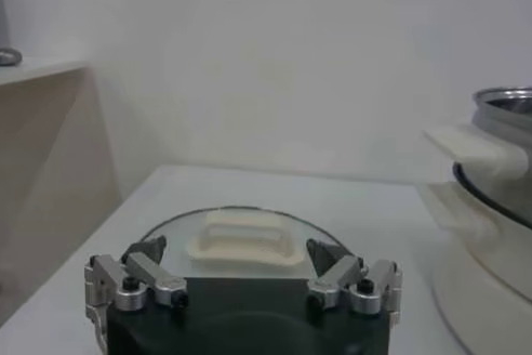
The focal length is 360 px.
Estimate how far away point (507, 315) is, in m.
0.275
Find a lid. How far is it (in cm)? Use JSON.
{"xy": [234, 240], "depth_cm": 40.6}
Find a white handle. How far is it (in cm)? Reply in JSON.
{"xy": [490, 156], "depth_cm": 25.6}
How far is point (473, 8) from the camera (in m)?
0.558
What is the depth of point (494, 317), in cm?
28.5
